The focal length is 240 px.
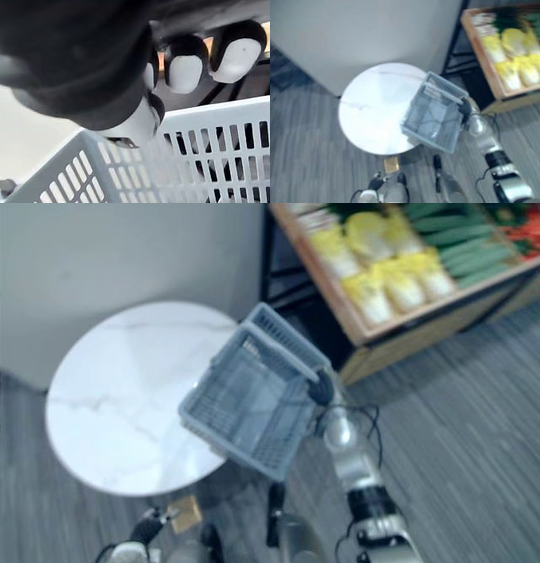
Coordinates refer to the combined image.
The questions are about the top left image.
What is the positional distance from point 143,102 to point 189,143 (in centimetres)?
23.3

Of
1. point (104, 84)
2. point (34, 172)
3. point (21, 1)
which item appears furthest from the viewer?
point (34, 172)

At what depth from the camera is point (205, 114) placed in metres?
0.281

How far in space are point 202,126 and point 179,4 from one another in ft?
0.777

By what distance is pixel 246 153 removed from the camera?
0.289 meters

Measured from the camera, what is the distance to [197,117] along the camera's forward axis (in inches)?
11.22

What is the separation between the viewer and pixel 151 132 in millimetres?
103

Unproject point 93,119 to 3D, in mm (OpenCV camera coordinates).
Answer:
(-13, 6, 77)

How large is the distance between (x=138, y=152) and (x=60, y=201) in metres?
0.112

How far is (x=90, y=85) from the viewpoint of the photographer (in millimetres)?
66

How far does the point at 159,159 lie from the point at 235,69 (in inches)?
9.34

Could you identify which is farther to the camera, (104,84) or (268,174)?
(268,174)

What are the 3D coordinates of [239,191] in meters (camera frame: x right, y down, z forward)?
(0.137, 0.117, 0.323)

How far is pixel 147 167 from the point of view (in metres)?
0.334

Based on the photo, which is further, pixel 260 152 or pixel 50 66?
pixel 260 152

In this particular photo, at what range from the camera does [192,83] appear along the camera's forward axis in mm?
115

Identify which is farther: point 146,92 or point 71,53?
point 146,92

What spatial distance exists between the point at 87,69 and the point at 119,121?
28 mm

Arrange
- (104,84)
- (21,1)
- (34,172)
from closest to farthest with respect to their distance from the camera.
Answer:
(21,1) < (104,84) < (34,172)

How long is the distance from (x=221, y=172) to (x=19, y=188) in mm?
232

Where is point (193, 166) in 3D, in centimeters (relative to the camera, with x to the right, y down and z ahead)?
(7.5, 8.3, 31.5)

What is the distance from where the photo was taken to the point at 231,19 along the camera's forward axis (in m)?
0.071

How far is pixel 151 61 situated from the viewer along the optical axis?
8.4cm
